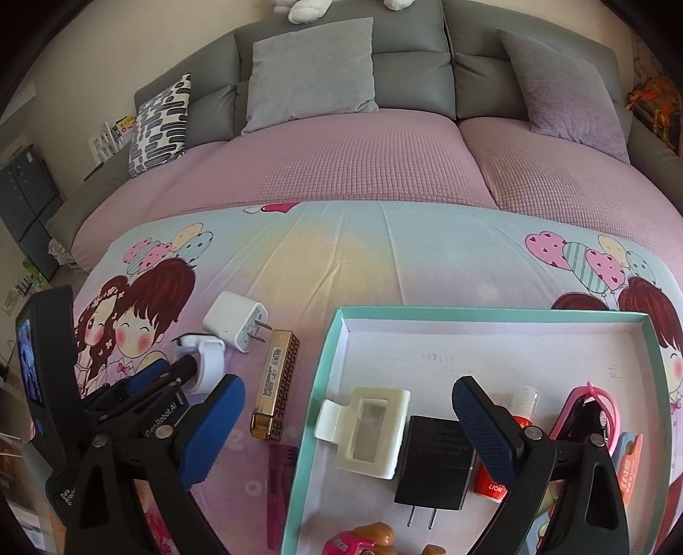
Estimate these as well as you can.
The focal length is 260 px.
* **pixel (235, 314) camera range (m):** 0.202
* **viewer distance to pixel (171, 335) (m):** 0.226
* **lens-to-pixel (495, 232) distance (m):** 0.240
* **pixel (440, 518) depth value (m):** 0.110
